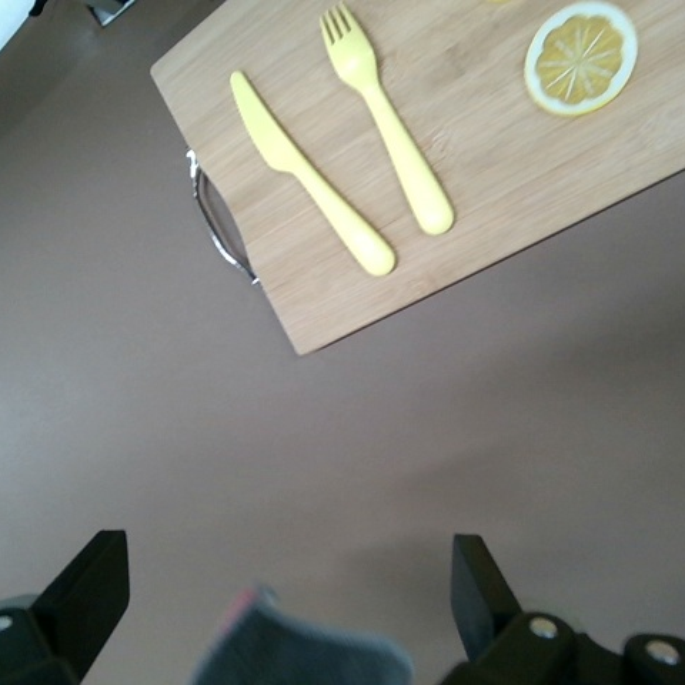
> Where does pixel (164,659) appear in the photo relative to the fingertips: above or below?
below
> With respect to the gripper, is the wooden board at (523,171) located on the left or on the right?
right
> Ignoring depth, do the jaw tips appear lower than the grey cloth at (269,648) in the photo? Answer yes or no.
no
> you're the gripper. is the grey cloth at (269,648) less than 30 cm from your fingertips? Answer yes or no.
yes
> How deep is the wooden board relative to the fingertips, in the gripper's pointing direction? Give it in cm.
approx. 19.1 cm
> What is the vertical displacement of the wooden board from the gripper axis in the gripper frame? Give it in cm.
up: 14.5 cm
